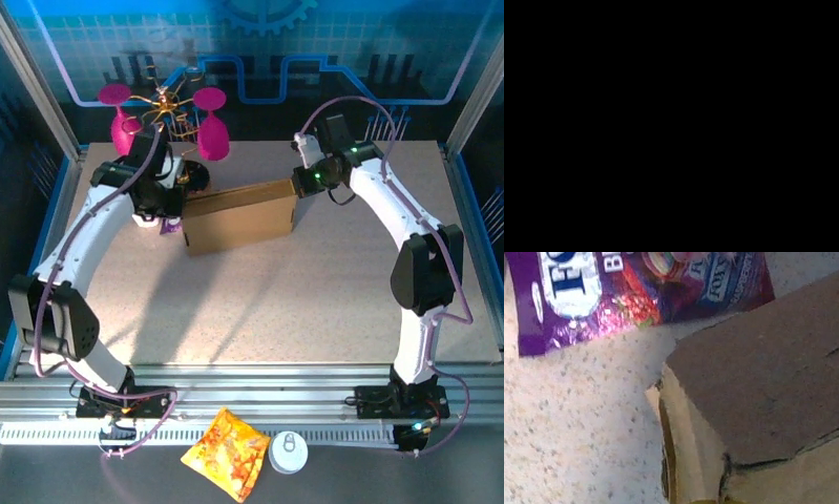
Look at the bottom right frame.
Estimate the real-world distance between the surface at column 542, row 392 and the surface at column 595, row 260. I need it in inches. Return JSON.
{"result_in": 3.6}
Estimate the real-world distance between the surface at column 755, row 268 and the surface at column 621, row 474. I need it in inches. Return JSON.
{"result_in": 6.0}
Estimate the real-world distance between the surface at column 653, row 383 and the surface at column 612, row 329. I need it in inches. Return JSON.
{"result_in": 1.7}
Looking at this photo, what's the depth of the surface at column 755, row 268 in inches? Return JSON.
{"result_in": 10.2}
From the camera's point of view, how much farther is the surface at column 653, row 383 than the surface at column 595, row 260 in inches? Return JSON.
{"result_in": 1.5}
